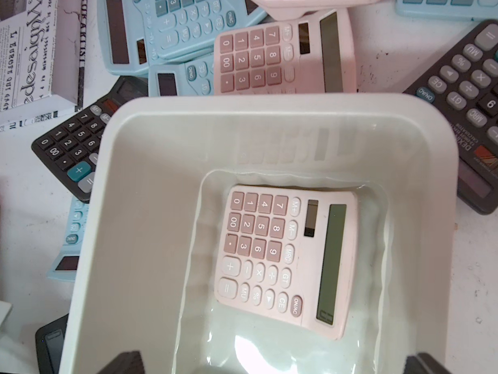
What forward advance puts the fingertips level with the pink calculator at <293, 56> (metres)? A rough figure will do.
approximately 0.26 meters
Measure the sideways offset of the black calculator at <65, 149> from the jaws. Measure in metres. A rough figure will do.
left by 0.25 meters
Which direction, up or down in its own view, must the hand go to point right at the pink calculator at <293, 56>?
up
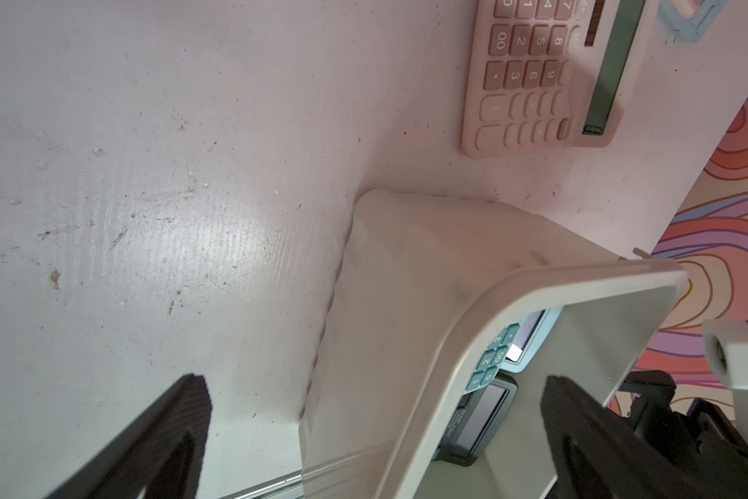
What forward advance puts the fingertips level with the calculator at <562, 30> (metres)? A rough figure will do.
approximately 0.20 meters
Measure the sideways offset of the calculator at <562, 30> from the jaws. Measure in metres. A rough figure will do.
right by 0.12 meters
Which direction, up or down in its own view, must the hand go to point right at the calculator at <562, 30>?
up
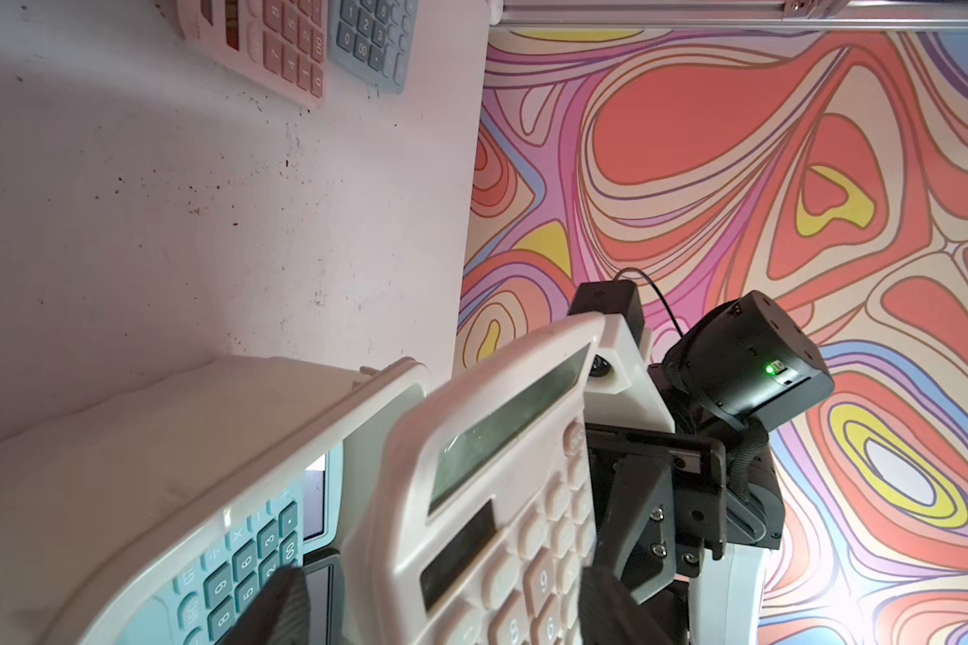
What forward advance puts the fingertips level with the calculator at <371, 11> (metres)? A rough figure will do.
approximately 0.36 meters
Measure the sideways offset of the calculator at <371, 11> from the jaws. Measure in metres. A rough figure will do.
left by 0.08 meters
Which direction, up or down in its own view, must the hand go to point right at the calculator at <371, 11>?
up
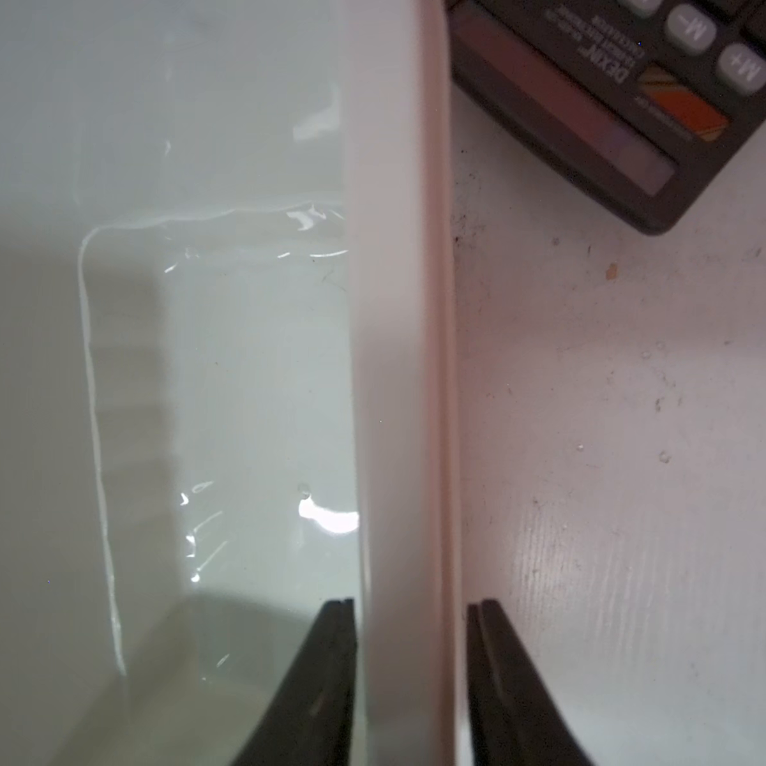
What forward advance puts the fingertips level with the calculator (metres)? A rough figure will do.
approximately 0.11 meters
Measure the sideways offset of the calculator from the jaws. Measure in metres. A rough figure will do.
right by 0.07 meters
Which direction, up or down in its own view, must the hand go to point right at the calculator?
up
